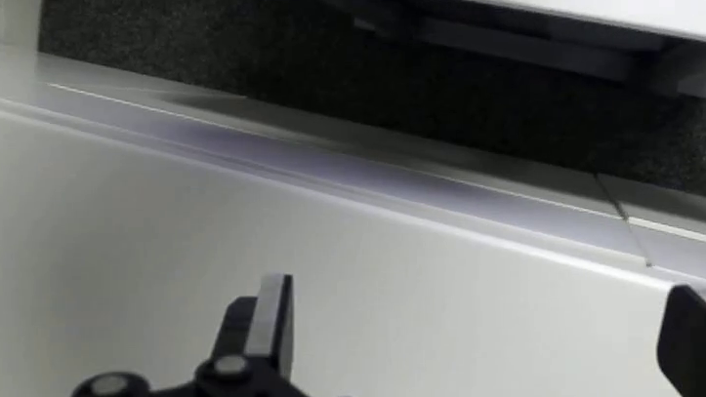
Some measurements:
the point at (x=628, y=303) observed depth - 34.3cm
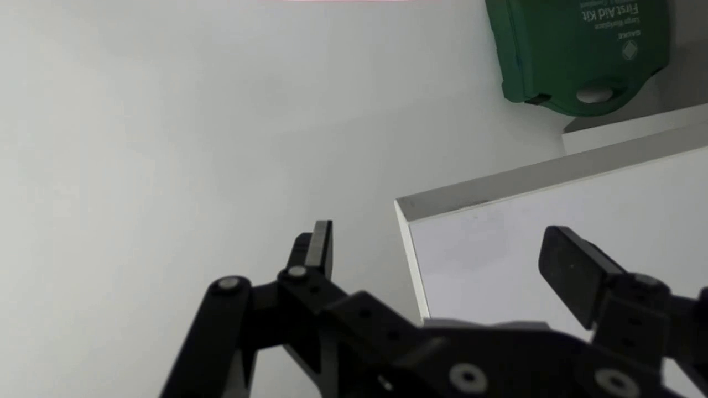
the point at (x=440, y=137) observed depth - 81.2cm
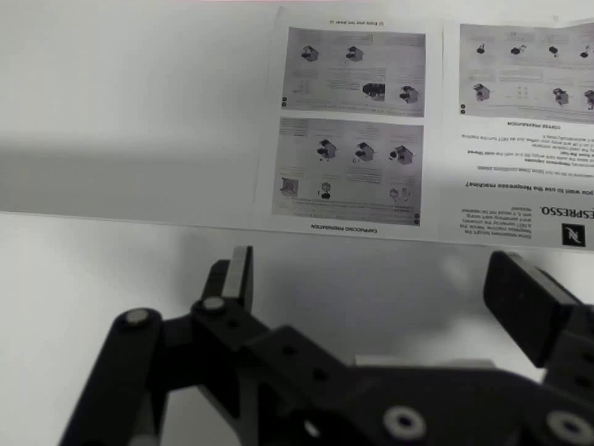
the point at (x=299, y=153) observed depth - 50.6cm
